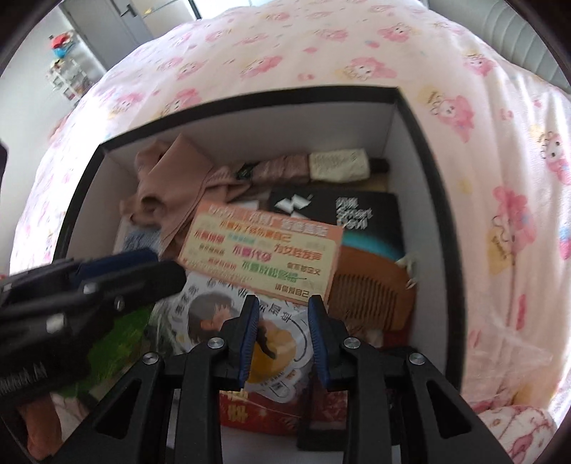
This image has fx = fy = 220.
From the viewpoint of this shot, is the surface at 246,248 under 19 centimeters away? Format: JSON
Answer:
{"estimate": true}
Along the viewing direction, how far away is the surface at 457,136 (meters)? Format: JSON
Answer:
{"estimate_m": 0.170}
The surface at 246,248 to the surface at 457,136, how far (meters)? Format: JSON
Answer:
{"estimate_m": 0.259}
